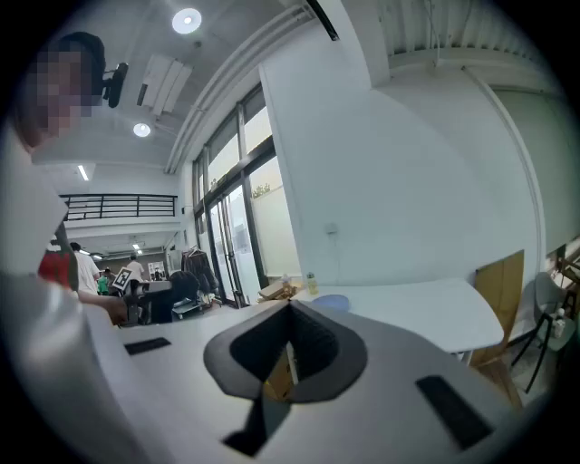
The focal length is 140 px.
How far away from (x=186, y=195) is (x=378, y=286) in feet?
16.65

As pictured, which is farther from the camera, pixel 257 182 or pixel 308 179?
pixel 257 182

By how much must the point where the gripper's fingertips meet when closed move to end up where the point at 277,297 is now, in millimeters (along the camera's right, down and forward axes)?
(-88, 547, 1051)

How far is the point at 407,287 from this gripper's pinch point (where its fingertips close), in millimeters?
1040

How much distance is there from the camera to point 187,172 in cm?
379.0

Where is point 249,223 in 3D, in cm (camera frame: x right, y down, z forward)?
(-62.4, -13.2, 214.3)

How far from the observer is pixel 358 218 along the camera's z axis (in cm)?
98.0

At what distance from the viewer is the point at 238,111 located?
7.853ft

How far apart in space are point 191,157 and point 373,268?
570.4 centimetres

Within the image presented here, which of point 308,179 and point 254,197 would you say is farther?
point 254,197

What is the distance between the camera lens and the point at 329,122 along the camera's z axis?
1041 millimetres

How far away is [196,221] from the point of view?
146.66 inches

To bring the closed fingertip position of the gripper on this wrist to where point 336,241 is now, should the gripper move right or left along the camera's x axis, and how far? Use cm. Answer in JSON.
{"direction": "right", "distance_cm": 40.9}

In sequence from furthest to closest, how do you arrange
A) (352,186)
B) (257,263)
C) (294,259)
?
(257,263)
(294,259)
(352,186)

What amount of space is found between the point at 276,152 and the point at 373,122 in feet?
3.30

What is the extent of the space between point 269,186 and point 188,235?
320.6 centimetres

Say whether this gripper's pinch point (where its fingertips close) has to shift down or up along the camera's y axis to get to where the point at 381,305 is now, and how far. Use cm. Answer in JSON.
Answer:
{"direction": "down", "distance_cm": 36.9}

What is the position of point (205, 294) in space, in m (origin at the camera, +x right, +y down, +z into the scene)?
(-1.807, 1.382, 2.534)

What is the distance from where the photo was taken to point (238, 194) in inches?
94.38

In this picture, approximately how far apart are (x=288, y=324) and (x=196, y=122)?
4818mm

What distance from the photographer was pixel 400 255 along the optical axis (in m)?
0.80

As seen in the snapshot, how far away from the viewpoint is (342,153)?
1.01 m

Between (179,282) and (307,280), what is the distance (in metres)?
0.91

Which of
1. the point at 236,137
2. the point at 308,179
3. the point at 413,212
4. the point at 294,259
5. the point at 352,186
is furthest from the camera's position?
the point at 236,137

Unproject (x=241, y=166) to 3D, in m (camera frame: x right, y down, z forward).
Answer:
(-0.813, -1.137, 2.163)

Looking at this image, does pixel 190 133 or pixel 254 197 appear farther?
pixel 190 133

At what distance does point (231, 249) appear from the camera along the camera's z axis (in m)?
2.56
